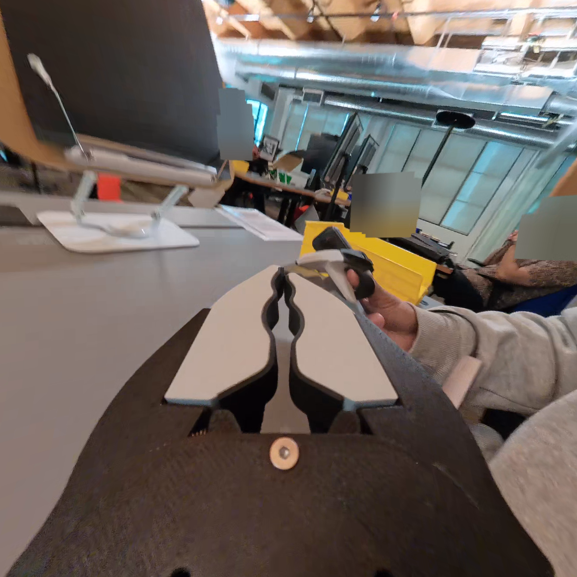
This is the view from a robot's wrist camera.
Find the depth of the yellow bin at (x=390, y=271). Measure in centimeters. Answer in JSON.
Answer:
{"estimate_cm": 47.3}
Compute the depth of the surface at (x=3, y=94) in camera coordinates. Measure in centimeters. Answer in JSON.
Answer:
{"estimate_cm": 24.9}
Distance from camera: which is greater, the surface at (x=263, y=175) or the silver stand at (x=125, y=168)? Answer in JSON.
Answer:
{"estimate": "surface at (x=263, y=175)"}
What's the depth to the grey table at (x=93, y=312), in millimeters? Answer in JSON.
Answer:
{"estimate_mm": 265}
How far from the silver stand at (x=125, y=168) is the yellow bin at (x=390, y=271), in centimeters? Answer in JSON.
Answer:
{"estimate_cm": 46.7}
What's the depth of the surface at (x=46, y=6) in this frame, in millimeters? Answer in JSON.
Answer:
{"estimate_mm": 269}
